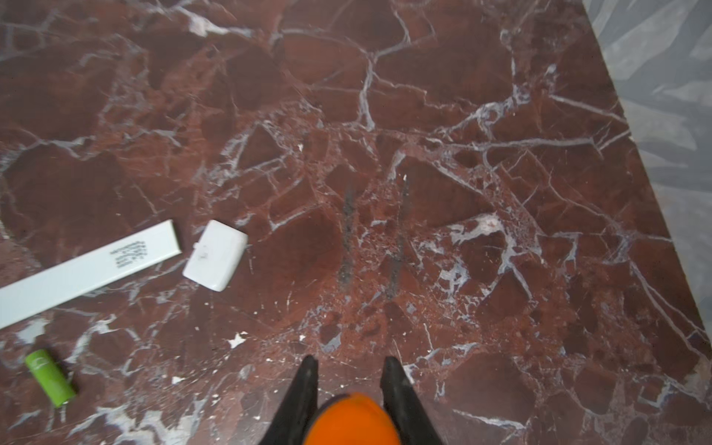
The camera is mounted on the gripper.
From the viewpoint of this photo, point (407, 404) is 6.8 centimetres away.
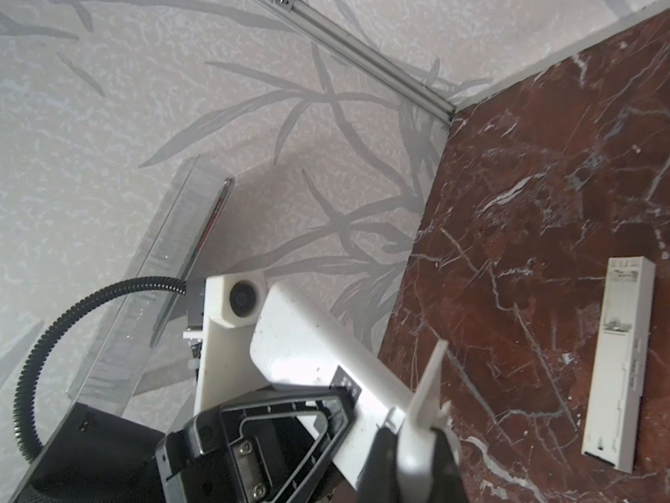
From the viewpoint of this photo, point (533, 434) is 35.3 centimetres away.
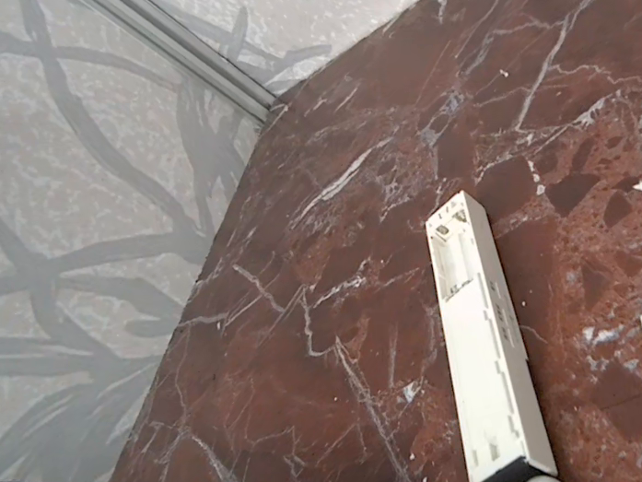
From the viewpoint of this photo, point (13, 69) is 71.0 centimetres away.
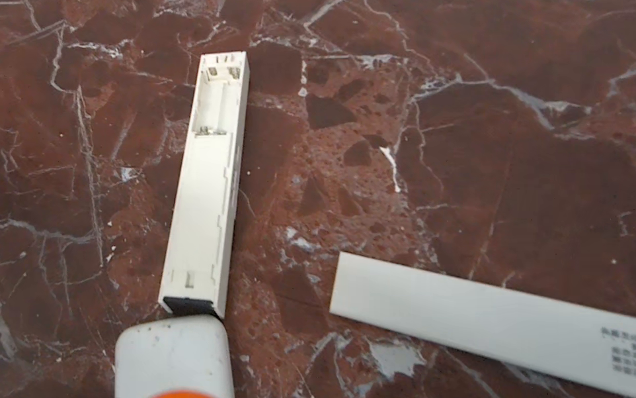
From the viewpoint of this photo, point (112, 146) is 27.1 centimetres away.
